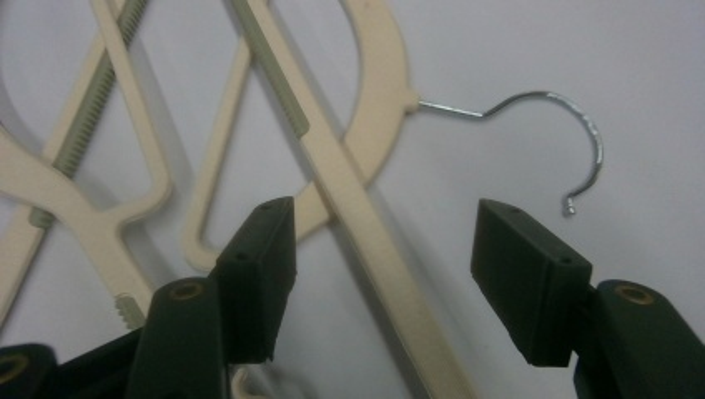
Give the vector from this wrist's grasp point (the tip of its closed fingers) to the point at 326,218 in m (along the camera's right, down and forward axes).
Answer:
(-0.018, 0.001, 0.020)

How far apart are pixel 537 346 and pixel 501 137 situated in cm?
9.8

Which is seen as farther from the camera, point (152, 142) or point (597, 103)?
point (597, 103)

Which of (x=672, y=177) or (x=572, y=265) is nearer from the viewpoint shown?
(x=572, y=265)

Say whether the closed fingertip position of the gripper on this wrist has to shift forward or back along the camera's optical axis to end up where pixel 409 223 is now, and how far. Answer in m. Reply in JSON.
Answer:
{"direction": "forward", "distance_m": 0.025}

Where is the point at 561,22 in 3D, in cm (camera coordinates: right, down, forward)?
(10.0, -8.4, 17.1)

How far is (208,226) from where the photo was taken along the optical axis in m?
0.131

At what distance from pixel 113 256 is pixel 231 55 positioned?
91 millimetres

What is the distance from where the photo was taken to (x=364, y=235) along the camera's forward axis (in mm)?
129

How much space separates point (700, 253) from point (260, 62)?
0.632ft

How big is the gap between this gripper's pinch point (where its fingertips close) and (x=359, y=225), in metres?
0.019

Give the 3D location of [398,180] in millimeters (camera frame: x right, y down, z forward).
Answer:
(18, -7, 142)

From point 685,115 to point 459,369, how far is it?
0.153m

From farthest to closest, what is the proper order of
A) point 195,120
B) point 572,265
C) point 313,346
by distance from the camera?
point 195,120
point 313,346
point 572,265

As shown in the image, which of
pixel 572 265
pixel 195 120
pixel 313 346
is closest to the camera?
pixel 572 265

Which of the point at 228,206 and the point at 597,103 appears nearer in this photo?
the point at 228,206

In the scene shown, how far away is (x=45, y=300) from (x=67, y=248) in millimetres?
18

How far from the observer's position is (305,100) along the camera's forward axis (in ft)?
0.463

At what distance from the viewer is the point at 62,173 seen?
12.9 cm

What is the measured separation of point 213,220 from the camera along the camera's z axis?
13.1 cm

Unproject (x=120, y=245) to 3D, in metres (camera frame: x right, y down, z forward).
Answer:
(-0.080, 0.016, 0.124)

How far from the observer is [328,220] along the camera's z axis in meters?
0.133

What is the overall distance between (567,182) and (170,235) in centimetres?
15.6

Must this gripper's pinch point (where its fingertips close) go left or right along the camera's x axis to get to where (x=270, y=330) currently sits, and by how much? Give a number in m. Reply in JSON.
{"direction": "left", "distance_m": 0.025}

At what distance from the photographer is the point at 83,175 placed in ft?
0.435

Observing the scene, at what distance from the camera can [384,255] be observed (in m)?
0.127

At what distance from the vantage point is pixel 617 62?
0.167 meters
